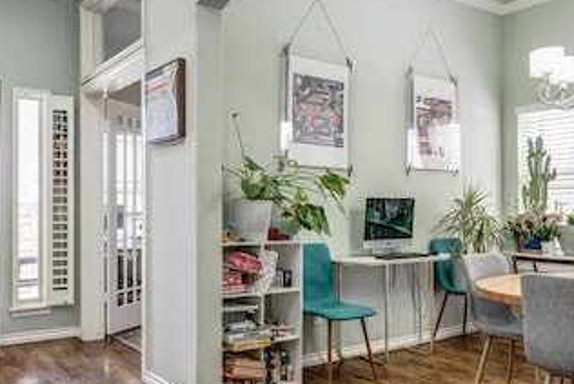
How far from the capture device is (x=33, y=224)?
4483mm

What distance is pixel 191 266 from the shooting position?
9.97 ft

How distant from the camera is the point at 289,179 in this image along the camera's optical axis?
3958 millimetres

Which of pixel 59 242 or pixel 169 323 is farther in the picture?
pixel 59 242

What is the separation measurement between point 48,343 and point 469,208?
3775 mm

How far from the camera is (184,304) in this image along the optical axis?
3115mm

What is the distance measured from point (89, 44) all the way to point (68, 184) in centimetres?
119

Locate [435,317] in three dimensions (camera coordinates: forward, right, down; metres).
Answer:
(4.94, 1.26, 1.09)

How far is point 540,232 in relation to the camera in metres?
4.82

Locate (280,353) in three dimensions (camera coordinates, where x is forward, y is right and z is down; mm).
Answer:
(3525, -50, 1024)

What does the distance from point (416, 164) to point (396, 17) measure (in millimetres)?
1255

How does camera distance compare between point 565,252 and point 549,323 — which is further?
point 565,252

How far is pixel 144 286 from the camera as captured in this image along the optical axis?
3.48 metres

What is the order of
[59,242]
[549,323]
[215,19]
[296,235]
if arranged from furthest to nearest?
[59,242]
[296,235]
[215,19]
[549,323]

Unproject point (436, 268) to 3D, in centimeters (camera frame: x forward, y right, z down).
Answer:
(479, 124, 64)

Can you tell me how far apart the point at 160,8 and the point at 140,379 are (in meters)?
2.35

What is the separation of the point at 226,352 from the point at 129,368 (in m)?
0.92

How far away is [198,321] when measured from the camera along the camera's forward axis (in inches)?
119

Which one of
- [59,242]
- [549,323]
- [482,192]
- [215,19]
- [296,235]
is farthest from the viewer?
[482,192]

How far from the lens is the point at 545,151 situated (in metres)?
5.27

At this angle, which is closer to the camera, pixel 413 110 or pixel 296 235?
pixel 296 235

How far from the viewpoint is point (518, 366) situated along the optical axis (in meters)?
4.18

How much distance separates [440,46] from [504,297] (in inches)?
122
